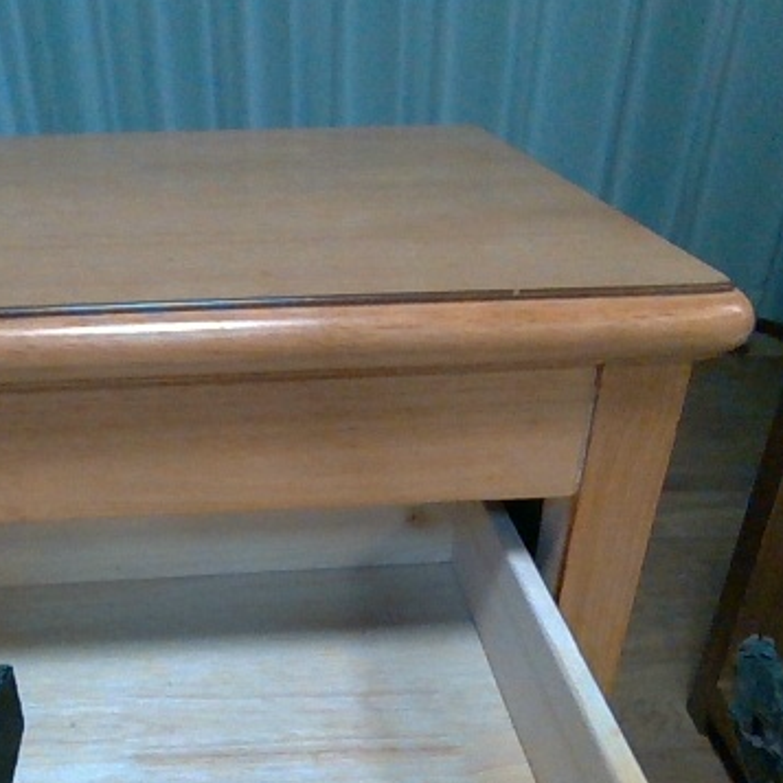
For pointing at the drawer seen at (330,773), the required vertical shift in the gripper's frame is down.
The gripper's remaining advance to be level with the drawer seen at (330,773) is 19.3 centimetres.
